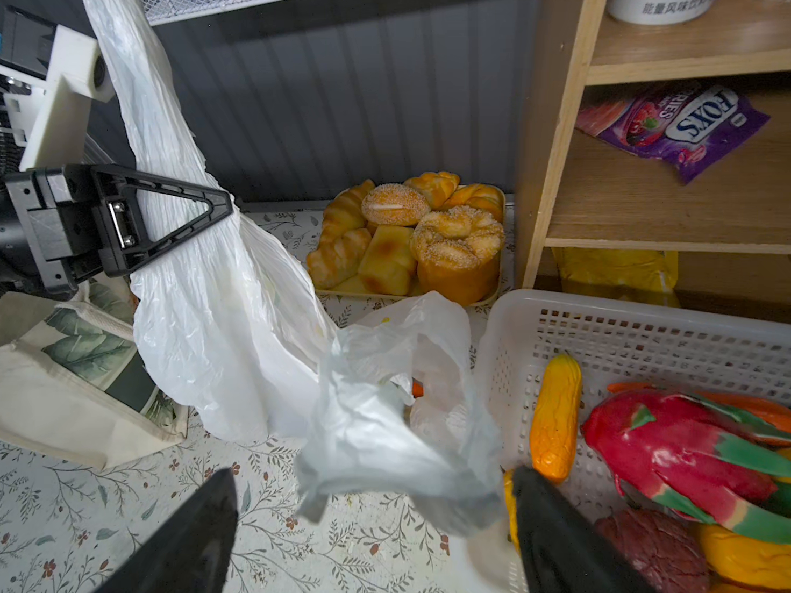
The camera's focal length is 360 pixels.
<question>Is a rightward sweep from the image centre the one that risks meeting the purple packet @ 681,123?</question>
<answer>yes</answer>
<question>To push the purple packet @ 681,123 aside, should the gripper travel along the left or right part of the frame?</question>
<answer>right</answer>
